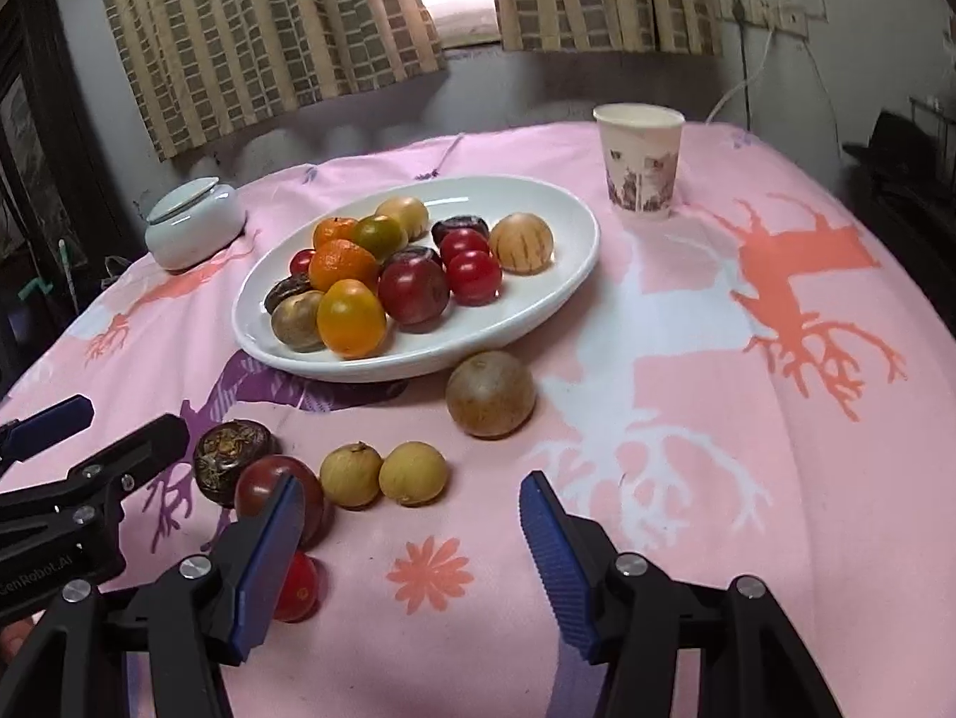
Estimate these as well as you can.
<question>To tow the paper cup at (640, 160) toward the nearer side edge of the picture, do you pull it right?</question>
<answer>Yes.</answer>
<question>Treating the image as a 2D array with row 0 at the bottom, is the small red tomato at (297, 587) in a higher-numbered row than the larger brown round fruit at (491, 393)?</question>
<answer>No.</answer>
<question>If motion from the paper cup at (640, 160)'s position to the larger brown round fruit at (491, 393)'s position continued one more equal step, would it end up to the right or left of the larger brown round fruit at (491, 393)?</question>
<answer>Left.</answer>
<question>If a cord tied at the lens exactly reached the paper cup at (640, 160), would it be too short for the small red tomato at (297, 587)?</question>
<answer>No.</answer>
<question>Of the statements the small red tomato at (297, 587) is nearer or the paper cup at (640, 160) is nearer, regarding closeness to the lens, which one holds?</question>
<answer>The small red tomato is nearer.</answer>
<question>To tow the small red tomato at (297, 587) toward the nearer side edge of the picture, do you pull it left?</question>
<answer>Yes.</answer>
